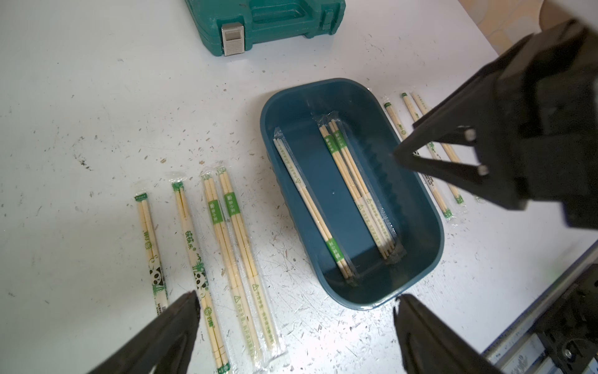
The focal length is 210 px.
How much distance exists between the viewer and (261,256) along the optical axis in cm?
25.4

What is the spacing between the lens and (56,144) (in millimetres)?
244

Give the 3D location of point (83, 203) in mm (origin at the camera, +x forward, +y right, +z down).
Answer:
(232, -239, 18)

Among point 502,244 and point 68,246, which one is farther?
point 502,244

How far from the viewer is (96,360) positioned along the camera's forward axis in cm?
19.7

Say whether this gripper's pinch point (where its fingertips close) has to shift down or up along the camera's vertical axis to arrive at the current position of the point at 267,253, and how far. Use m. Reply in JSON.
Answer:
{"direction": "down", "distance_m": 0.027}

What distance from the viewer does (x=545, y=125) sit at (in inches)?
3.25

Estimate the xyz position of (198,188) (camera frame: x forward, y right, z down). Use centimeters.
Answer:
(26.2, -12.5, 0.2)

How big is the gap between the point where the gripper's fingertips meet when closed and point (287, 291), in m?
0.167

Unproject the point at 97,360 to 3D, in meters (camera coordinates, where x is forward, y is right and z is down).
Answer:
(0.197, -0.190, 0.154)

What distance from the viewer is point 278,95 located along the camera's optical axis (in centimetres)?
24.6

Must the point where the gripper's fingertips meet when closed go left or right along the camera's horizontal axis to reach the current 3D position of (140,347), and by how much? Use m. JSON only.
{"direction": "left", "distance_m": 0.049}

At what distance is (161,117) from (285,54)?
0.704 ft

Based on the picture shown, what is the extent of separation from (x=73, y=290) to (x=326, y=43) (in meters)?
0.470

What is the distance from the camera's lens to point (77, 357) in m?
0.194

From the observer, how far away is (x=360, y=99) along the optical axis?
28.9 cm

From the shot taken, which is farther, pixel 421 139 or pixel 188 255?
pixel 188 255

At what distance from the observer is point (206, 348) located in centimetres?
21.7

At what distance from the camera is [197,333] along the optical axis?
220 mm

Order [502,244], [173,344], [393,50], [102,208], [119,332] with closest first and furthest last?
[173,344], [119,332], [102,208], [502,244], [393,50]

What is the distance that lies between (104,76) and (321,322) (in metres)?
0.409

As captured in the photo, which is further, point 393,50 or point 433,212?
point 393,50

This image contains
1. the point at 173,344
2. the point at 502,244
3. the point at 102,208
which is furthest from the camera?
the point at 502,244

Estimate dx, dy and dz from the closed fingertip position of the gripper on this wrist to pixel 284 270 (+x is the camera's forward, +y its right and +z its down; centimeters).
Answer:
(15.9, -1.8, 4.6)

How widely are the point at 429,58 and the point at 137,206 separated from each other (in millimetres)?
558

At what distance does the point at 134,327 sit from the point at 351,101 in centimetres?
35.6

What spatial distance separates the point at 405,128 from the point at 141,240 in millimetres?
408
